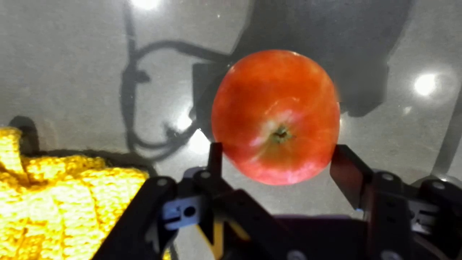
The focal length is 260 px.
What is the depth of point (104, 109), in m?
0.22
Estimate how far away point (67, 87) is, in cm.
21.0
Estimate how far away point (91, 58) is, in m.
0.20
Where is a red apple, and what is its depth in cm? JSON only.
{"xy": [276, 104], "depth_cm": 13.8}
